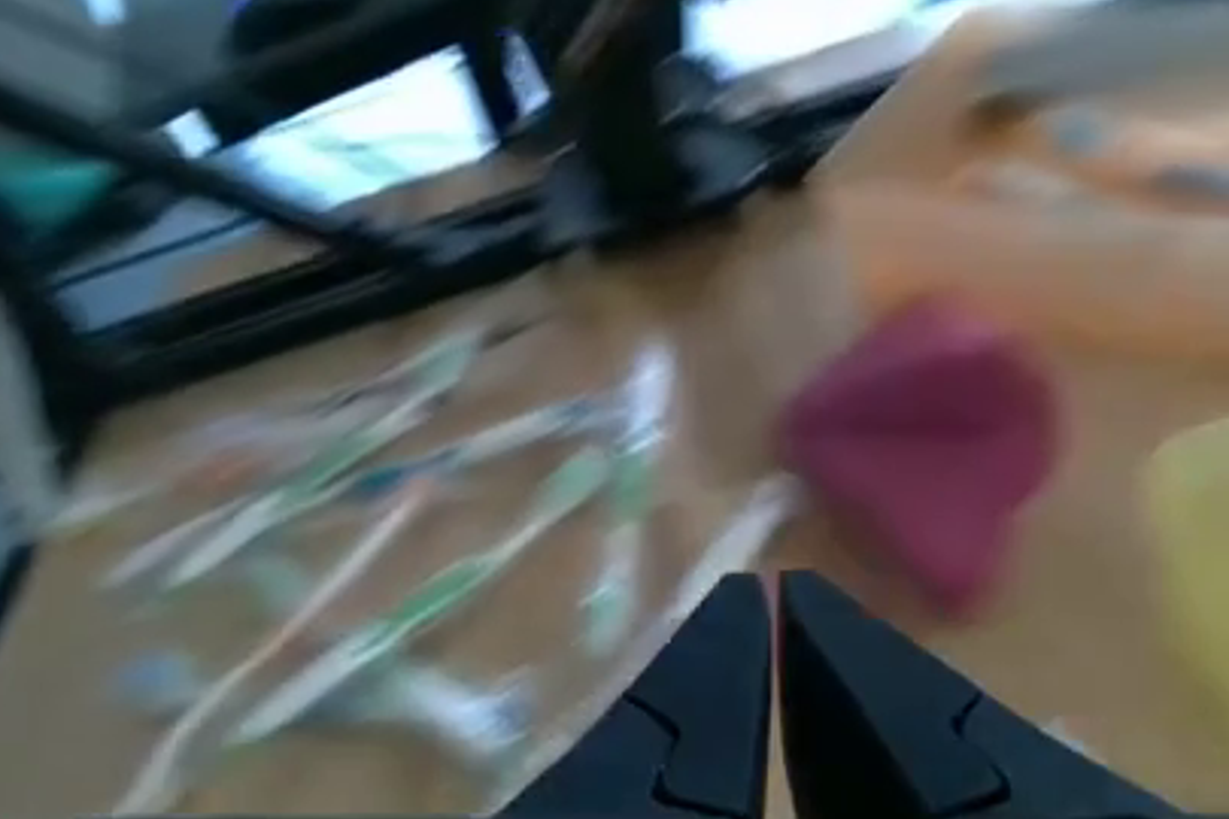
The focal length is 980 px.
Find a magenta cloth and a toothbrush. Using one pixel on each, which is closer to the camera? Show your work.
Magenta cloth: at (917, 426), depth ≈ 38.6 cm
Toothbrush: at (572, 483), depth ≈ 43.1 cm
Depths: 38.6 < 43.1
Answer: magenta cloth
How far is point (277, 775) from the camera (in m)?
0.362
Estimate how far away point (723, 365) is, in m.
0.469
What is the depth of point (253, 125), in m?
0.853
